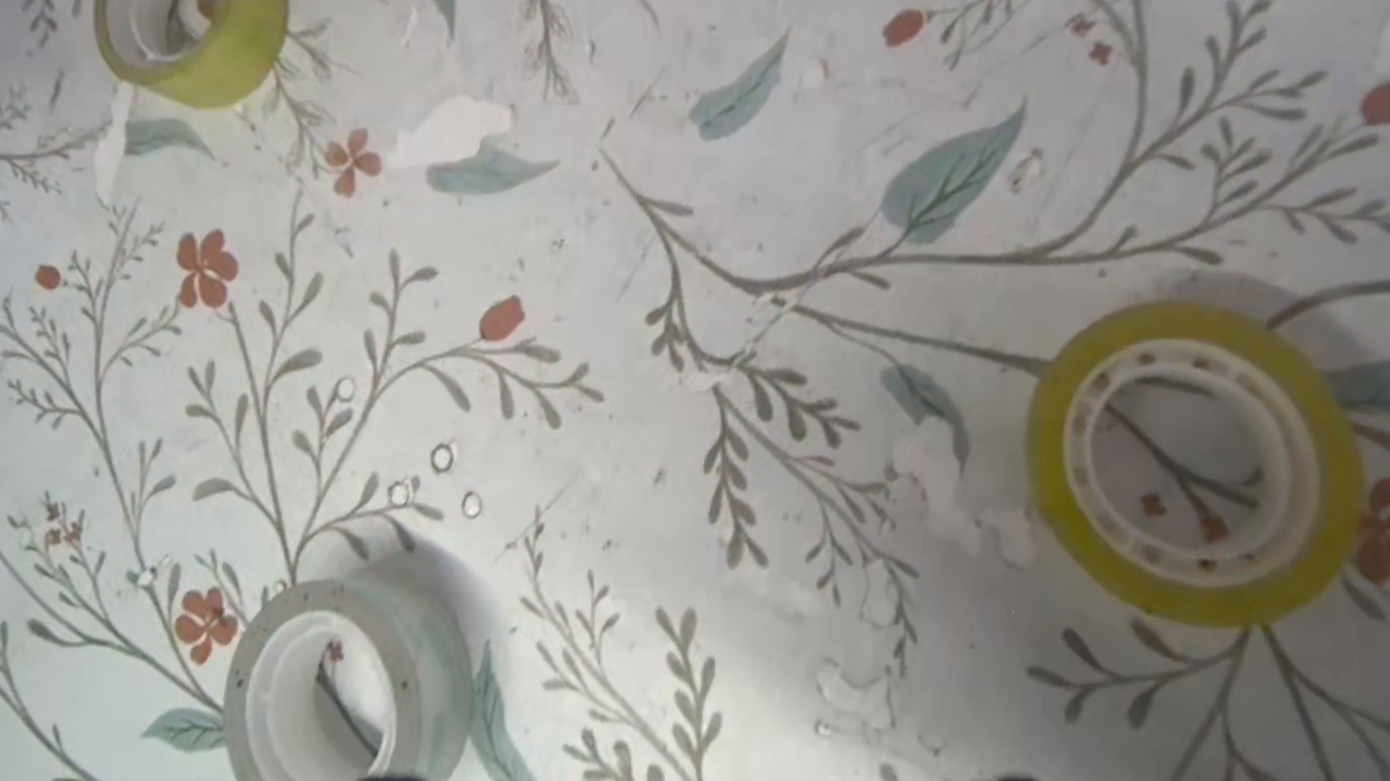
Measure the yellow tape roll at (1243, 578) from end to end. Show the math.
Physical size ≈ 4.7 cm
Edges: (1167, 616), (1221, 311)
Apparent size = √((1221 − 1167)² + (616 − 311)²) = 310 px
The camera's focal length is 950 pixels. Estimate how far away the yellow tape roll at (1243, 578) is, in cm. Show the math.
Distance = focal length × physical size ÷ apparent size = 950 × 4.7 ÷ 310 = 14.4 cm
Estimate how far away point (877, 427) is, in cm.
18.0
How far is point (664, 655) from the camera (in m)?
0.187
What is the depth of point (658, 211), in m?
0.200
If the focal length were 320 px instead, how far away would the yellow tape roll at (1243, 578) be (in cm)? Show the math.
Distance = focal length × physical size ÷ apparent size = 320 × 4.7 ÷ 310 = 4.9 cm
